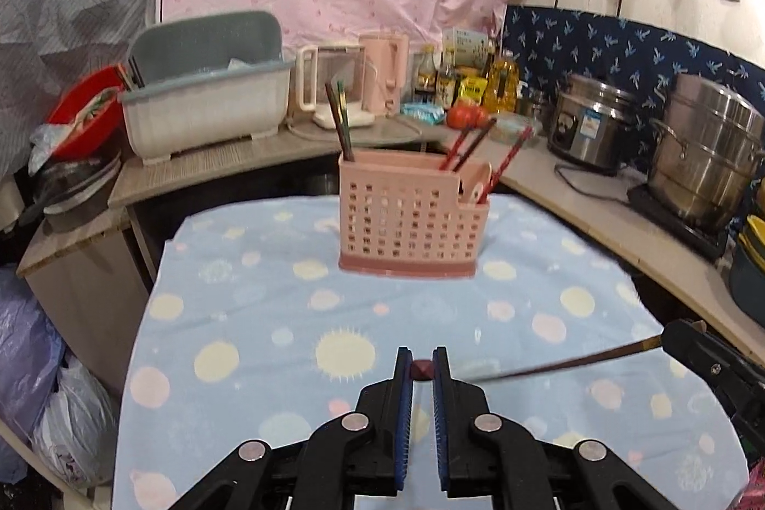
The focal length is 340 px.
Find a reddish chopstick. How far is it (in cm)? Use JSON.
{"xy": [492, 183], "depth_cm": 42.3}
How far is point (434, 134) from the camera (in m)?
0.820
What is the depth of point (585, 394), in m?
0.318
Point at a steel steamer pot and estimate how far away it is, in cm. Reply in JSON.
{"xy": [690, 144], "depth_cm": 51.1}
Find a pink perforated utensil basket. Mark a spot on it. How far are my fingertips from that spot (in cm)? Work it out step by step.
Where the fingertips would meet: pixel (421, 356), depth: about 13.1 cm
Pink perforated utensil basket: pixel (404, 220), depth: about 40.1 cm
Ahead = object depth - fingertip depth = 40.1 - 13.1 = 27.0 cm
Right of the fingertips: about -2.1 cm
Down from the fingertips: about -9.2 cm
Total distance = sqrt(ahead^2 + right^2 + down^2) = sqrt(27.0^2 + (-2.1)^2 + (-9.2)^2) = 28.6 cm
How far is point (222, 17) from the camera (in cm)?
52.4
